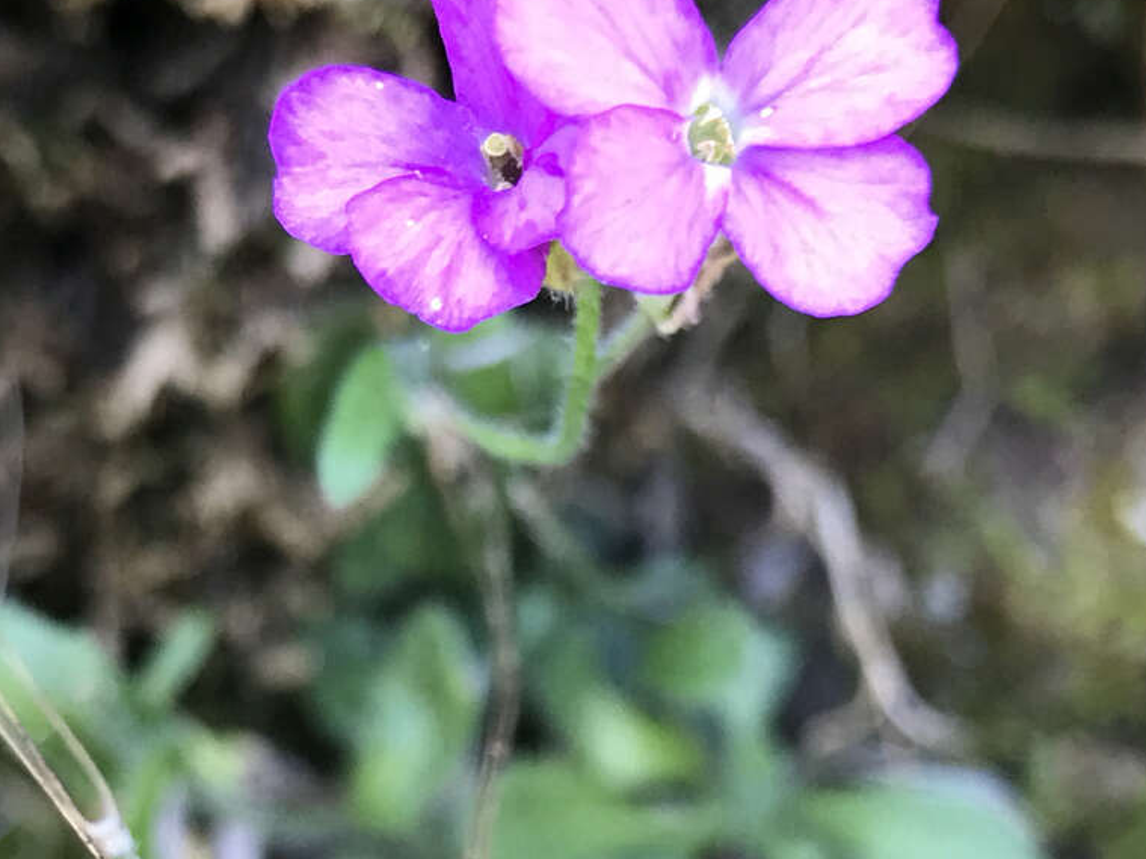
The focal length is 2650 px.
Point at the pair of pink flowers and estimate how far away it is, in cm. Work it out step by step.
Pixel: (625, 127)
Endpoints: (274, 159), (947, 85)
Size in pixels = sqrt((947 - 274)**2 + (159 - 85)**2) = 677 px
Actual size ~ 2.7 cm
Distance from the camera = focal length * actual size / size in pixels = 2650 * 2.7 / 677 = 10.6 cm
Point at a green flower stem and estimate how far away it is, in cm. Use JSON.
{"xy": [569, 394], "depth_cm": 11.4}
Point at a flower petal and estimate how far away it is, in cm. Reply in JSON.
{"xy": [841, 50], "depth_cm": 10.8}
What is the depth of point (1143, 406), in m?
0.170
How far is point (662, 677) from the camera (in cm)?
16.5
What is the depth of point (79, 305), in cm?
16.0
